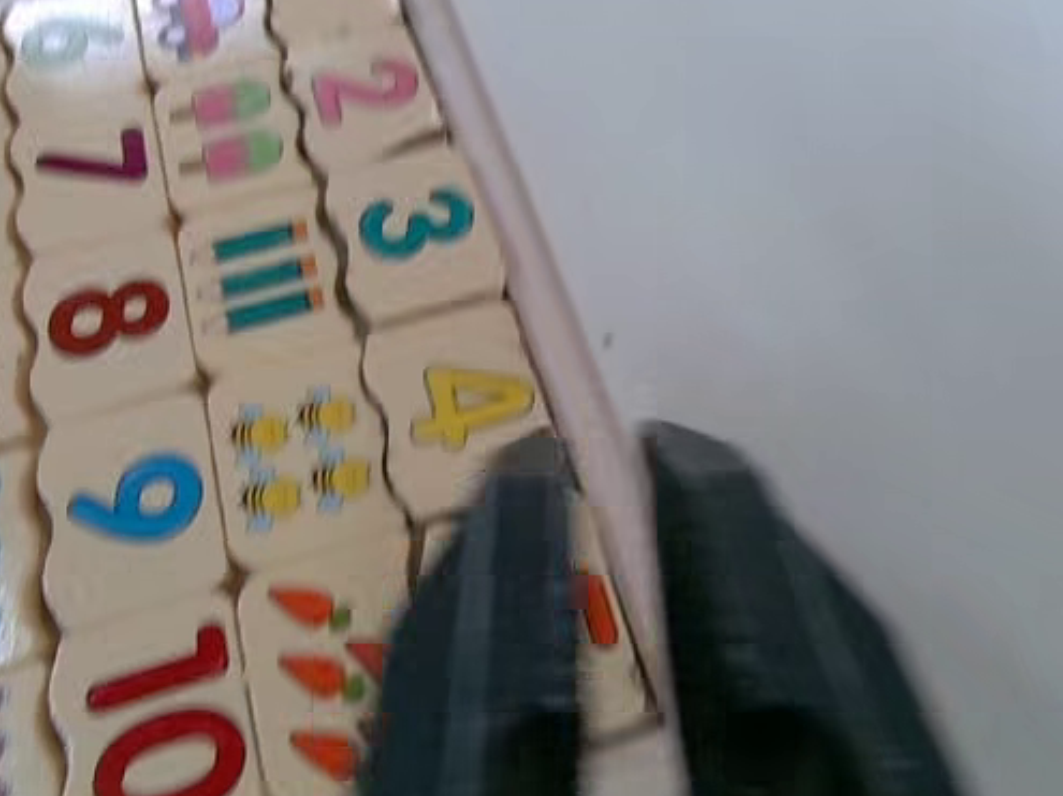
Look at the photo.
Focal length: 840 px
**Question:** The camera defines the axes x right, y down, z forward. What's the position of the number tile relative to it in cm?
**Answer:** (-6.3, 1.2, 13.5)

